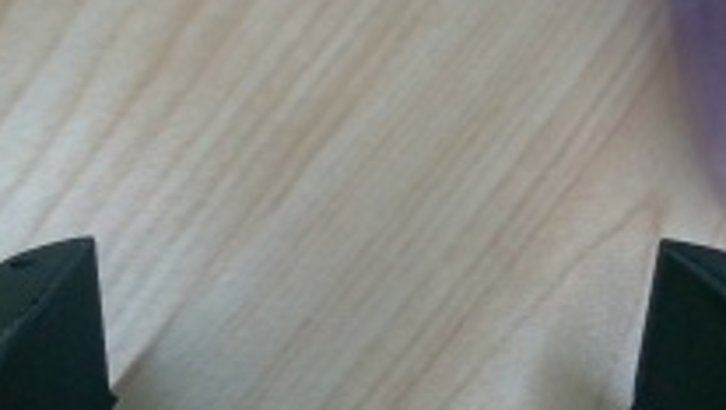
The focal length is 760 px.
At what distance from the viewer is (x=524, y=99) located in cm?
13.5

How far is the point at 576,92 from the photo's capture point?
5.37 inches

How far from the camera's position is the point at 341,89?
0.437 feet

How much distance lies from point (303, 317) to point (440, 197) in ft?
0.10

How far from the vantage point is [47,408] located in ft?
0.23

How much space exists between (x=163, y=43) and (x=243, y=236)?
0.04m

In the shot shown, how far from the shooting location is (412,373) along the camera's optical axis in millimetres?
107

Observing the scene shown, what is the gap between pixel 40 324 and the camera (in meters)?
0.07

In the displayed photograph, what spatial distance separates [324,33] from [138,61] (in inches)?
1.31

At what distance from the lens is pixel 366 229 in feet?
0.39

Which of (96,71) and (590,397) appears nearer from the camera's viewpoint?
(590,397)

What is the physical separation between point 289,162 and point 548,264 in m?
0.04

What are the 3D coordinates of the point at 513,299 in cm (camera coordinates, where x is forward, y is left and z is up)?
(11.4, -2.2, -1.4)

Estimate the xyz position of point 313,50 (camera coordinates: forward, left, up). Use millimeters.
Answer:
(137, 9, 27)

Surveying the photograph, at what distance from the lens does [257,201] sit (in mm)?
120

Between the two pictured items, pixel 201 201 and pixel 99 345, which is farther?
pixel 201 201

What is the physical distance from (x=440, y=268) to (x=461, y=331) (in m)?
0.01

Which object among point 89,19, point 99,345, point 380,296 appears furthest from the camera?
point 89,19

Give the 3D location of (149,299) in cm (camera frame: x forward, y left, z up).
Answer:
(11.0, 3.2, -1.4)

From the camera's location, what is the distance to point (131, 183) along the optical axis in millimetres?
120

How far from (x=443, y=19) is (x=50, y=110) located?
7.1 cm

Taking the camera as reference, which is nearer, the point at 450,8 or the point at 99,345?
the point at 99,345

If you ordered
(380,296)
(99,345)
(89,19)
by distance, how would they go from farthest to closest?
(89,19) > (380,296) > (99,345)
